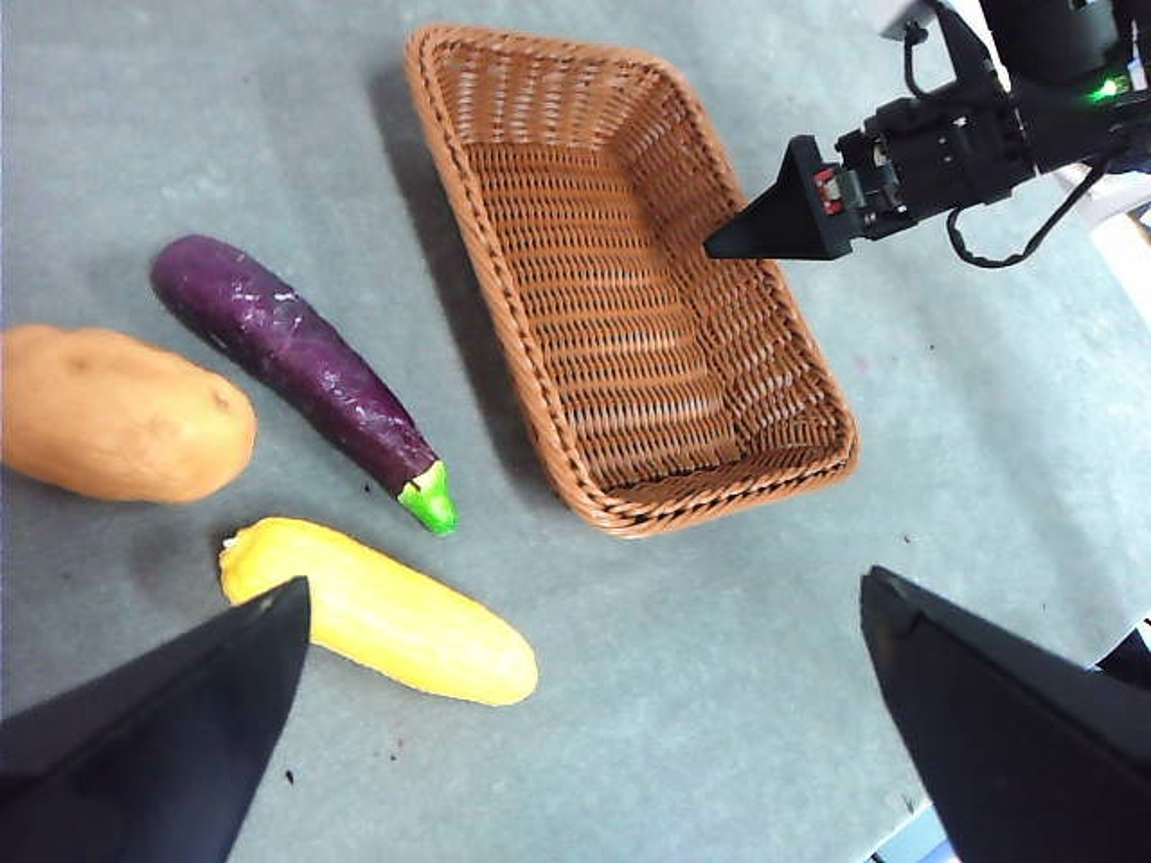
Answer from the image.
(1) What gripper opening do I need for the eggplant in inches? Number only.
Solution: 1.4
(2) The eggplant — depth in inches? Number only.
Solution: 13.6
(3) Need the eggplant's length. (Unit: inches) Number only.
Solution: 6.1
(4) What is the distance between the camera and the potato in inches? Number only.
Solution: 11.2
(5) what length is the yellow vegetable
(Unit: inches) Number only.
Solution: 5.3
